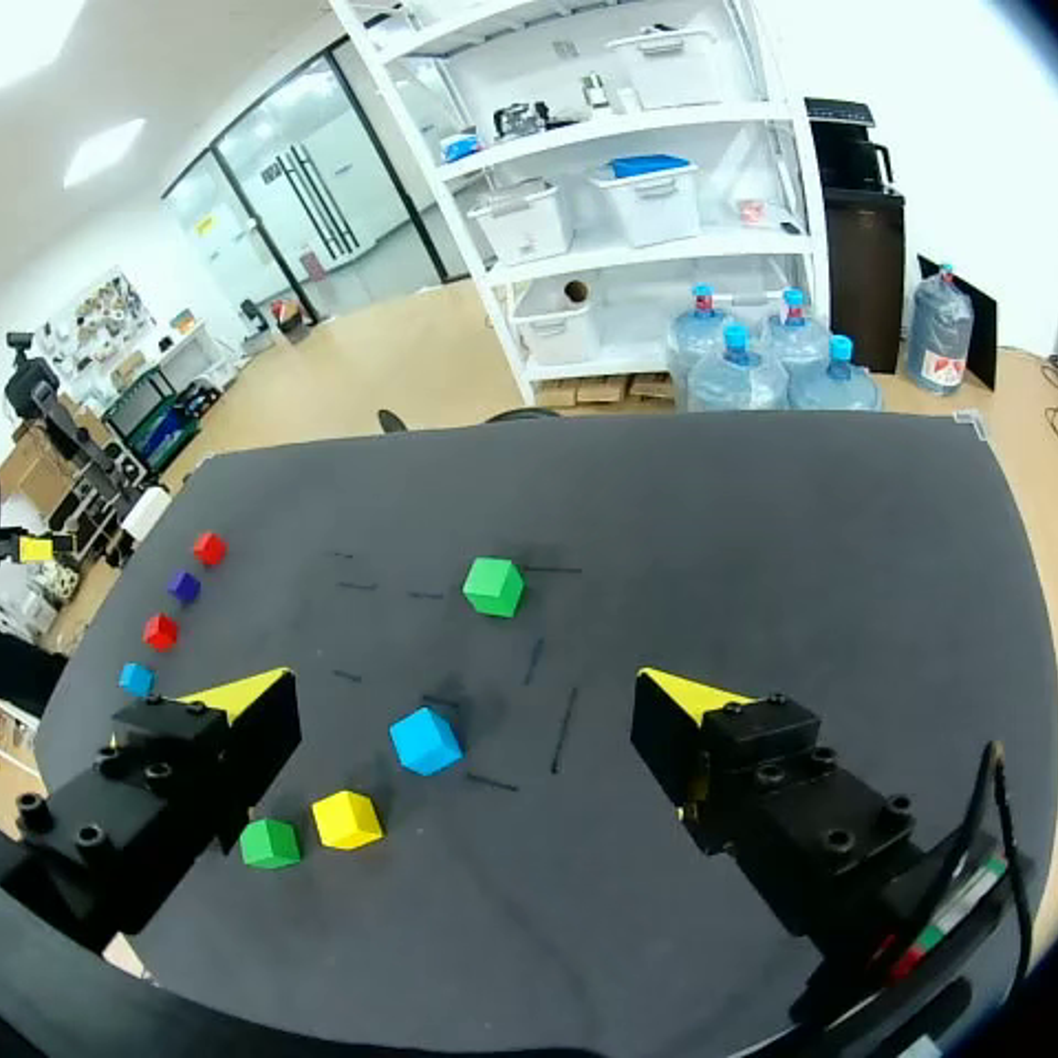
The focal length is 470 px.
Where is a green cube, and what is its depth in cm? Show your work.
Position in the image: (494, 583)
Edges: (466, 577), (520, 595)
Size in pixels = √((520 − 466)² + (595 − 577)²) = 57 px
Physical size ≈ 4.0 cm
Depth = focal length × physical size / size in pixels = 470 × 4.0 / 57 = 33.0 cm
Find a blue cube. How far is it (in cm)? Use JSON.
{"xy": [426, 743], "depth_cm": 25.4}
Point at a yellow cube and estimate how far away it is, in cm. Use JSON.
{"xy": [347, 821], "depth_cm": 23.1}
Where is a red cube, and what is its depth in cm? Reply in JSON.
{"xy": [162, 629], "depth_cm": 45.2}
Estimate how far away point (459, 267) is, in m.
3.229
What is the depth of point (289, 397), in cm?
301.4
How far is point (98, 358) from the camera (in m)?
3.221
